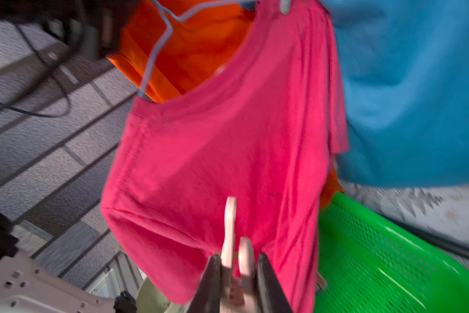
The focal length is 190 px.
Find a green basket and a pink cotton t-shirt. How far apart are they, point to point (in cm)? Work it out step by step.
Green basket: pixel (394, 281), depth: about 32.4 cm
Pink cotton t-shirt: pixel (246, 138), depth: about 25.4 cm
Gap across the image: about 33.6 cm
Depth gap = 32.4 - 25.4 = 7.0 cm
Distance = sqrt(gap across the image^2 + depth gap^2) = sqrt(33.6^2 + 7.0^2) = 34.3 cm
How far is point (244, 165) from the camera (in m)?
0.262
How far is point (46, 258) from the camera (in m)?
0.528
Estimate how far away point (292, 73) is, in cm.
25.8
